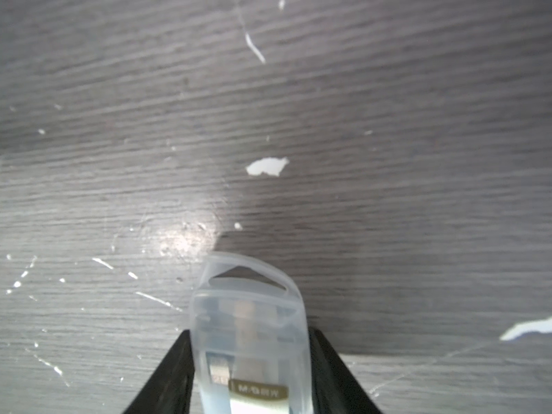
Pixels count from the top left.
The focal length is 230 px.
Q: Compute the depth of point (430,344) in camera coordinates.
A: 3.5 inches.
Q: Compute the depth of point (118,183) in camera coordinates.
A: 3.1 inches.
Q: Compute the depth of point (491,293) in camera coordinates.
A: 3.2 inches.
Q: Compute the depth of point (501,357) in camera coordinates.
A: 3.5 inches.
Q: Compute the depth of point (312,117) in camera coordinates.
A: 2.6 inches.
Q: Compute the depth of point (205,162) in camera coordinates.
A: 2.9 inches.
